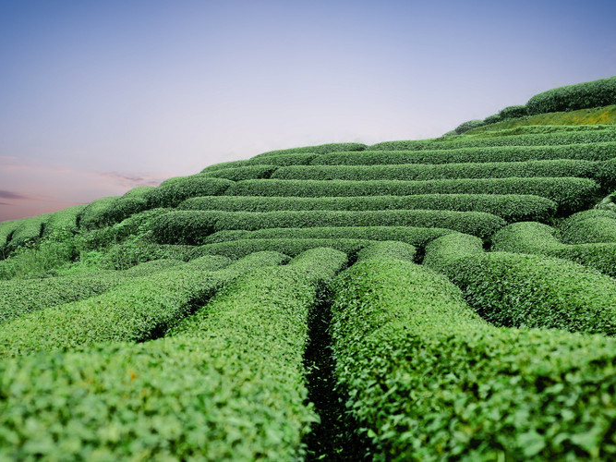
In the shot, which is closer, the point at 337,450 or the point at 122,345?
the point at 122,345

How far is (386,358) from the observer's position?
325 inches

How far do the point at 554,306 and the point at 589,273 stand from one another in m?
2.99

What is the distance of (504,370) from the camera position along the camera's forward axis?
5.52 meters

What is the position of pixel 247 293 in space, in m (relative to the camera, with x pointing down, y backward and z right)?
(2.12, -13.98, -2.04)

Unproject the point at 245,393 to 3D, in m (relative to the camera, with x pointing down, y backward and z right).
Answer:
(2.36, -5.98, -0.91)

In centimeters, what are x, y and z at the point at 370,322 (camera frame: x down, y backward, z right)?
(252, -1136, 174)

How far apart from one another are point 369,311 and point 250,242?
18567mm

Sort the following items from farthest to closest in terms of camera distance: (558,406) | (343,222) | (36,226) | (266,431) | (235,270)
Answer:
(36,226) > (343,222) > (235,270) > (266,431) > (558,406)

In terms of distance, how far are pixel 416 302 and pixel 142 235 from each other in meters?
30.2

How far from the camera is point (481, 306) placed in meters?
14.4

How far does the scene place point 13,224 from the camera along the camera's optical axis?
173 feet

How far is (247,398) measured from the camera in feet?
19.5

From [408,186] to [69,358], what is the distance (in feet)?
106

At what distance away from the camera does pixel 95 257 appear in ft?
108

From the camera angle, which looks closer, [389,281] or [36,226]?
[389,281]

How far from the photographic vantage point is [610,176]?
30.0 m

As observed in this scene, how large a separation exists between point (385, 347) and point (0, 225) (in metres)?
61.2

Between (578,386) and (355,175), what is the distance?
36.3 meters

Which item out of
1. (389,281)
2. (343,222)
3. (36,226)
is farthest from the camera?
(36,226)

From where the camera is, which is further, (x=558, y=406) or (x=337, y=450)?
(x=337, y=450)

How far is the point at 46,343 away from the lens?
427 inches

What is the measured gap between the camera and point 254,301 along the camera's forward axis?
13064 millimetres
